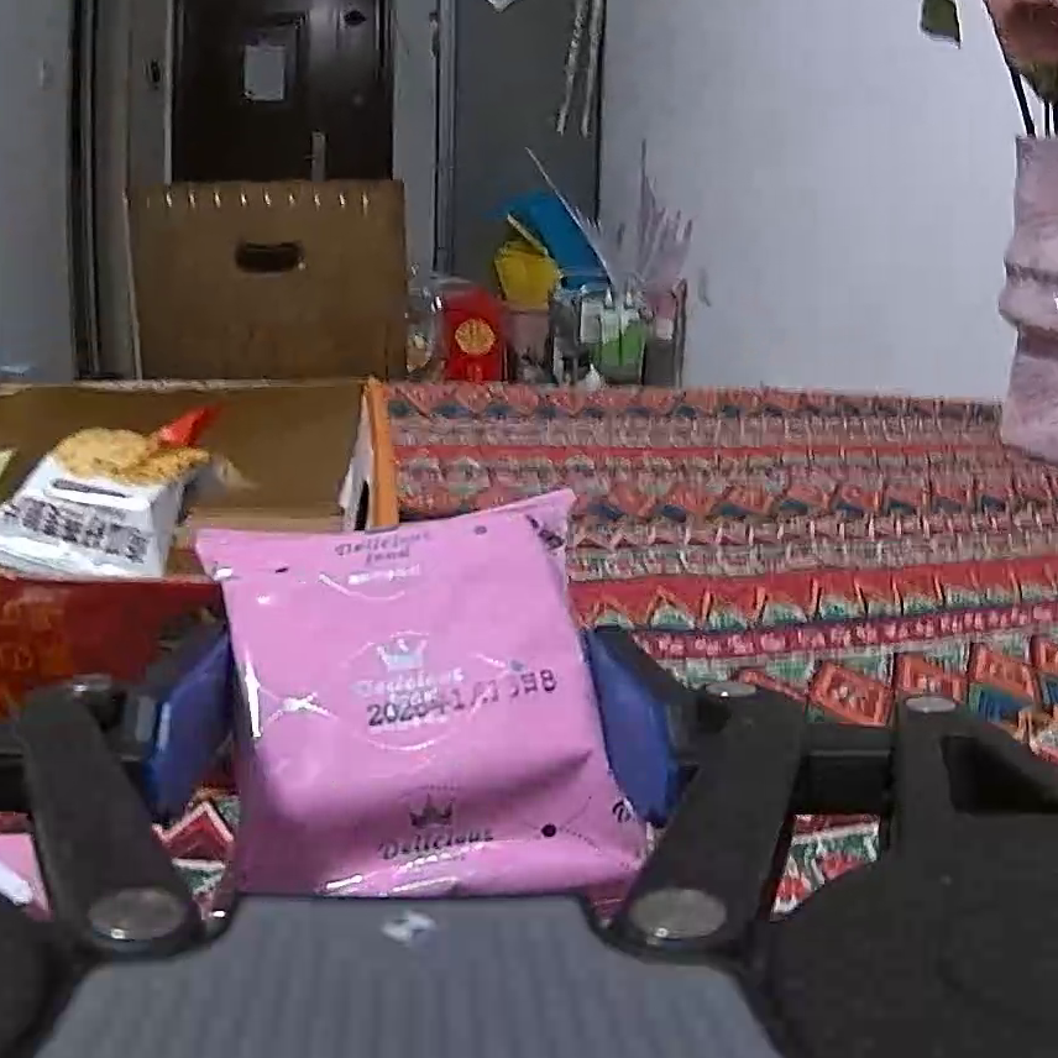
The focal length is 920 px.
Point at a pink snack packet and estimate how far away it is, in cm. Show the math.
Location: (419, 726)
Edges: (237, 734), (592, 695)
Apparent size = √((592 − 237)² + (734 − 695)²) = 357 px
True size ≈ 5.1 cm
Depth = focal length × true size / apparent size = 920 × 5.1 / 357 = 13.1 cm
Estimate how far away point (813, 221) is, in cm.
134.9
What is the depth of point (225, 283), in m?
1.219
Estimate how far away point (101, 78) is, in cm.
368.7
